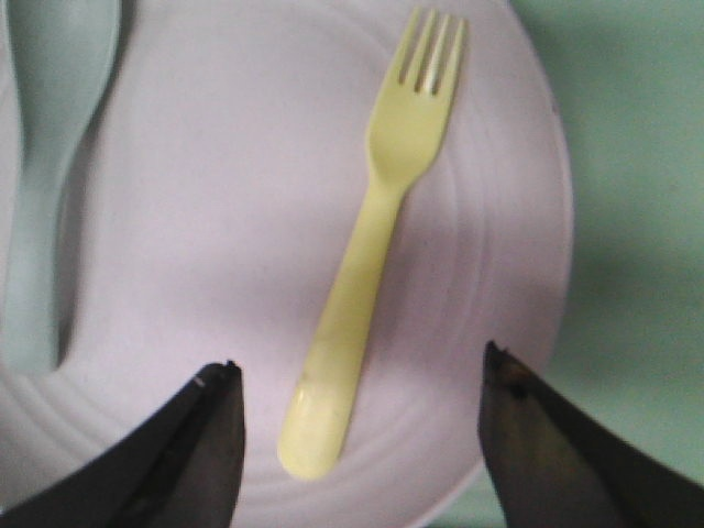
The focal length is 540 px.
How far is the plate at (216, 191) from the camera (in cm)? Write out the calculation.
Physical span ≈ 17.5 cm
Edges: (62, 263), (569, 263)
Span in the image = 569 - 62 = 507 px
Depth = focal length · physical span / span in the image = 540 · 17.5 / 507 = 18.6 cm
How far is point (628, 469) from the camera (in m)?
0.072
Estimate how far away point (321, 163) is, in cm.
19.4
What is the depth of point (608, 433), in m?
0.081
